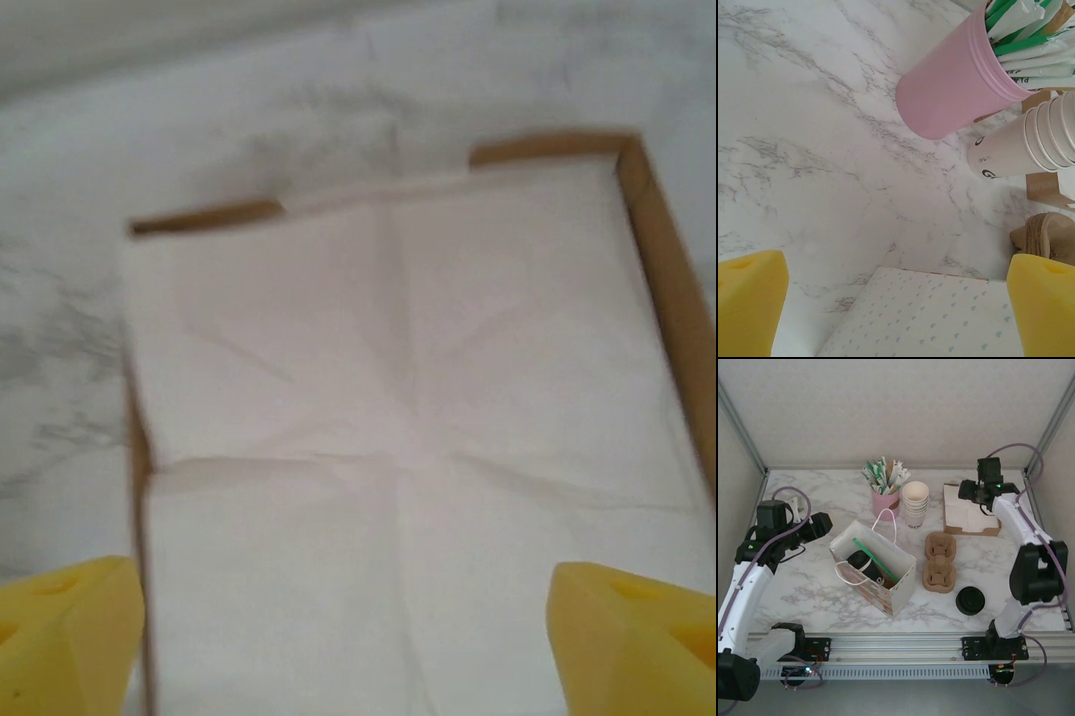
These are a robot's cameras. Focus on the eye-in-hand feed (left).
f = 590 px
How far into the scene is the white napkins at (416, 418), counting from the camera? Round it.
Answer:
22 cm.
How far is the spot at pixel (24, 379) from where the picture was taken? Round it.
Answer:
29 cm.
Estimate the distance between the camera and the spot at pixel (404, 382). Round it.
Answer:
23 cm.
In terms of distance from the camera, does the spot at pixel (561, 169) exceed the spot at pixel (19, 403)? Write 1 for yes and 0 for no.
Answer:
0
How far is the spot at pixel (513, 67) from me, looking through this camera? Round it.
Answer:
31 cm.
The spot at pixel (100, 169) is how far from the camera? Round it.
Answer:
32 cm.
